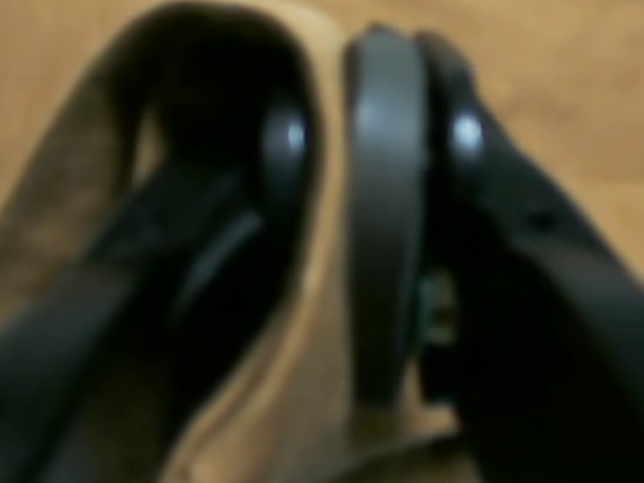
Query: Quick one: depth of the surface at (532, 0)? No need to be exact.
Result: 25 centimetres
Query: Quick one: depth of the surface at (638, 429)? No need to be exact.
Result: 6 centimetres
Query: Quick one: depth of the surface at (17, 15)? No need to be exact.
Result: 20 centimetres
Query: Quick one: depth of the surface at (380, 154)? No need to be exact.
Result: 9 centimetres
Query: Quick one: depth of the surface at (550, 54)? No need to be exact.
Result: 25 centimetres
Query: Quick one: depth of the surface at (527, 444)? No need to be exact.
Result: 9 centimetres
